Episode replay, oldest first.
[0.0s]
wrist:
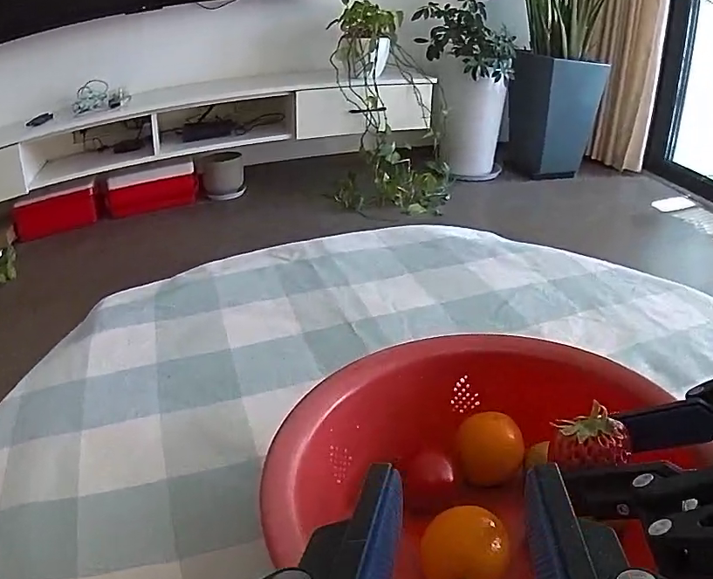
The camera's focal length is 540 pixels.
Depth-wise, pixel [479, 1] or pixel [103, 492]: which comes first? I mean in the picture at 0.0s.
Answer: Pixel [103, 492]
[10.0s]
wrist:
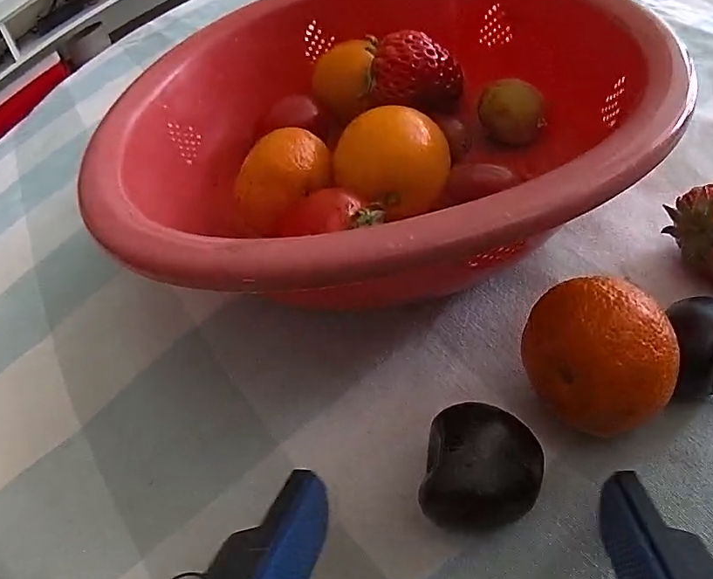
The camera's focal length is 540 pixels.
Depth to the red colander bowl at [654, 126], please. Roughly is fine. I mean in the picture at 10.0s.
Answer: Around 0.1 m
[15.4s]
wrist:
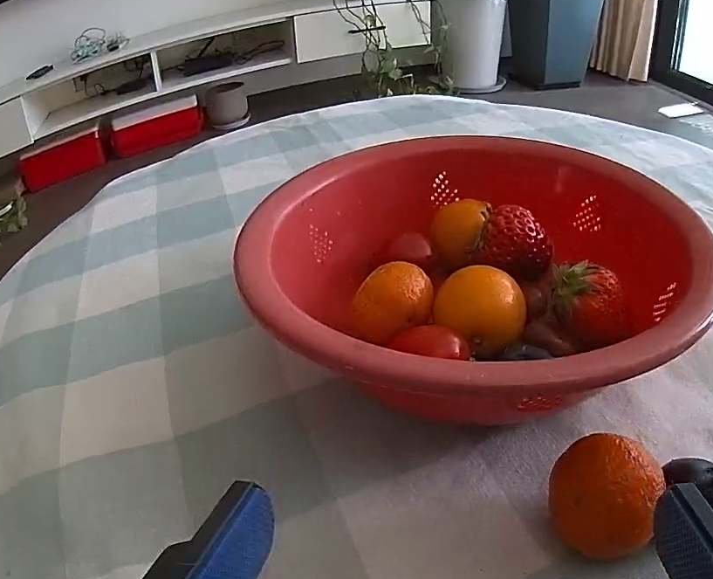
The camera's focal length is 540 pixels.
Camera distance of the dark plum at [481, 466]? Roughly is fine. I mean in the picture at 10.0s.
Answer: Around 0.1 m
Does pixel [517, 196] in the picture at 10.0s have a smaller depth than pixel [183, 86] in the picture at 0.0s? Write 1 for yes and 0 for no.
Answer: 1
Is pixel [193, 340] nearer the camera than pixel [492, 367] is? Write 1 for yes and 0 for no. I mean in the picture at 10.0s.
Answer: 0
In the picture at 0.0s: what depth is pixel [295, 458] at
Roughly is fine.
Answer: Around 0.2 m
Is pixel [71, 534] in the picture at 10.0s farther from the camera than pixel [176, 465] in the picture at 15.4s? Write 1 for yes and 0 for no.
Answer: 0
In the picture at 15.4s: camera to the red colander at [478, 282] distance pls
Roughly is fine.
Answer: Around 0.2 m
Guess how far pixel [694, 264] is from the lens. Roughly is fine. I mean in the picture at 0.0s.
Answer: Around 1.7 m
